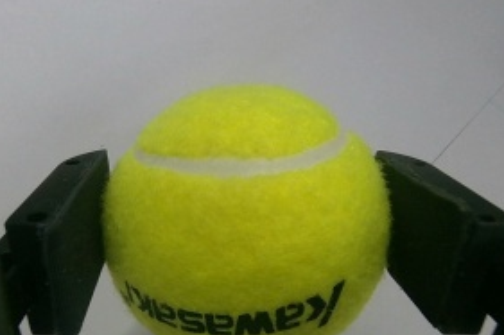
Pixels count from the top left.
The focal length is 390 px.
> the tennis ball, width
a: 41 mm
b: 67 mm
b
